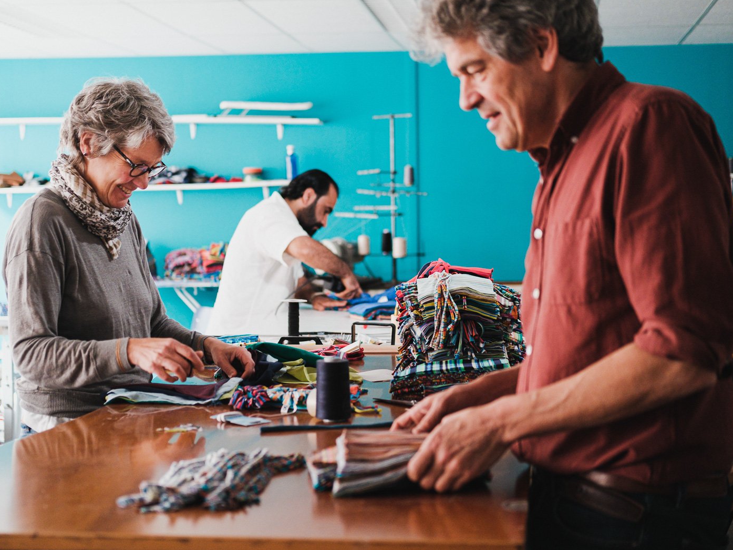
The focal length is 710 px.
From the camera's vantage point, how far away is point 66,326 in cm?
184

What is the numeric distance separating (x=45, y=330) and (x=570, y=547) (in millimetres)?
1289

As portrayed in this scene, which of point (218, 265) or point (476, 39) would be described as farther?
point (218, 265)

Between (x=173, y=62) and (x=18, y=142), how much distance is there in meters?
1.64

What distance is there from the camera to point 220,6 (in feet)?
16.1

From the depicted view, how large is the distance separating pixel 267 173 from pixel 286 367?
457cm

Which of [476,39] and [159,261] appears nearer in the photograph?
[476,39]

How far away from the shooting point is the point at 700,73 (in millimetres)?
6088

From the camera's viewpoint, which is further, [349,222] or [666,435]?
[349,222]

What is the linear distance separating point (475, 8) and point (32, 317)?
1.26m

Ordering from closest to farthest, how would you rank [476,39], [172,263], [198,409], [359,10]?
[476,39], [198,409], [359,10], [172,263]

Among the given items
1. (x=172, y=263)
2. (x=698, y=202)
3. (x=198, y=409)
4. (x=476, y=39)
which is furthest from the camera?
(x=172, y=263)

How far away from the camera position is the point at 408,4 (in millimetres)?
5011

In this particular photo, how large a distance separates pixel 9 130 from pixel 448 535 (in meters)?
6.76

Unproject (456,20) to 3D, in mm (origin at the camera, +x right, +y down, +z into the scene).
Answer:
(145, -409, 1146)

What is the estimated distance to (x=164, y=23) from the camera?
5.35m

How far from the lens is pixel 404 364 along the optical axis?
1885mm

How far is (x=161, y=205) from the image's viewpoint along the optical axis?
21.4ft

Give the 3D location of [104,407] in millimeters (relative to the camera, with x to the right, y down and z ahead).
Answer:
(-651, 328, 1756)

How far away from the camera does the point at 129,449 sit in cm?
140

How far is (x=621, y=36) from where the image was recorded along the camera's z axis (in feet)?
19.0

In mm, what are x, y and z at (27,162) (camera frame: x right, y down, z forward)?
(-3156, -1043, 6565)

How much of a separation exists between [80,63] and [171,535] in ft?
21.1
